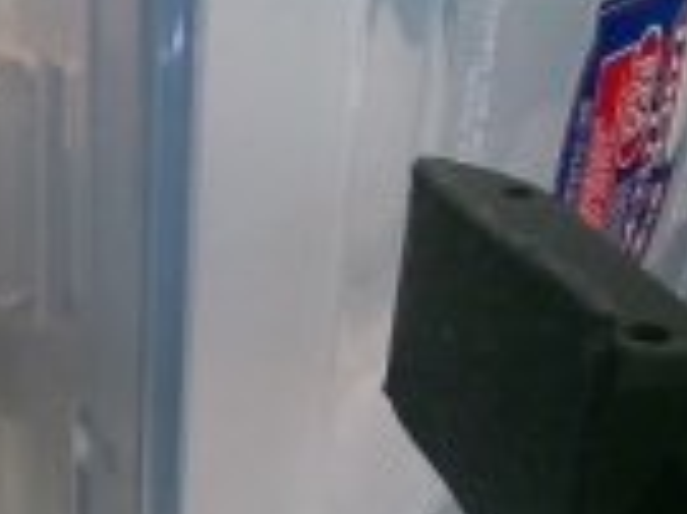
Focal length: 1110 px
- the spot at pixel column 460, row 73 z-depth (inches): 6
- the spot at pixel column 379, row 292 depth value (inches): 6
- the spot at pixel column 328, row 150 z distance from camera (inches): 5
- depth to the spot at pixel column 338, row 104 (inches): 5
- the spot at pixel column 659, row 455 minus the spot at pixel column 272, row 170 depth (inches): -1
